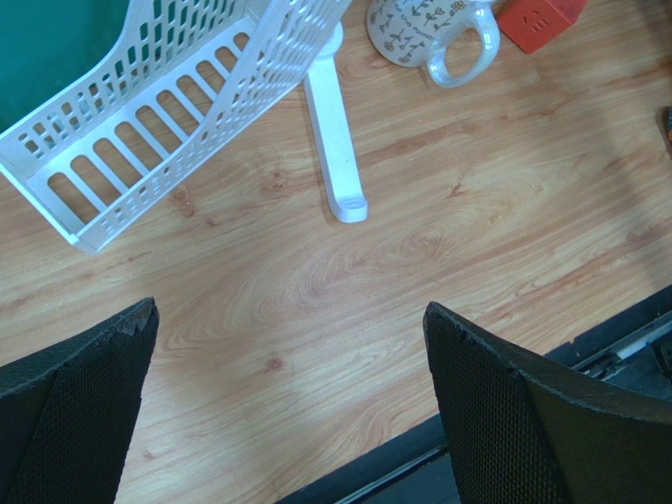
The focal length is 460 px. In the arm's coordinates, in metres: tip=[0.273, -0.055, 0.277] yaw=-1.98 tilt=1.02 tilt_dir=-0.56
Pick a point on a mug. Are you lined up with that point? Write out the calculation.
Mug: pixel (414, 26)
Spot straight below the gripper: (219, 313)
Offset right in the image ≈ 0.163 m
Offset up in the image ≈ 0.260 m
Image right, in the arm's axes = (cos(yaw), sin(yaw)) = (cos(-1.98), sin(-1.98)) = (-0.398, -0.917)
Image up, in the arm's axes = (-sin(yaw), cos(yaw)) = (0.917, -0.398)
Move = offset right * image right + offset up * image up = 0.163 * (-0.398, -0.917) + 0.260 * (0.917, -0.398) = (0.174, -0.253) m
Target = tip + move = (0.273, -0.055) + (0.174, -0.253) = (0.447, -0.308) m
Length of the move = sqrt(0.174^2 + (-0.253)^2) = 0.307 m
Lined up (within 0.02 m)? 0.307 >= 0.02, so no
